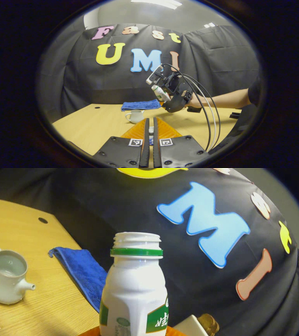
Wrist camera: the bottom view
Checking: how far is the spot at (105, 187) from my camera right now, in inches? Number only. 18.1
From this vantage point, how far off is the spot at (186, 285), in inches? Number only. 16.9
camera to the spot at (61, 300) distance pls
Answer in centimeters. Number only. 20.8
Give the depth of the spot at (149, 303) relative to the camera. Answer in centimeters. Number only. 7.3
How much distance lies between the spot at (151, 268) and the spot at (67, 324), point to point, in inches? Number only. 9.2
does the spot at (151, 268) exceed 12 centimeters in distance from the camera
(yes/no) No.
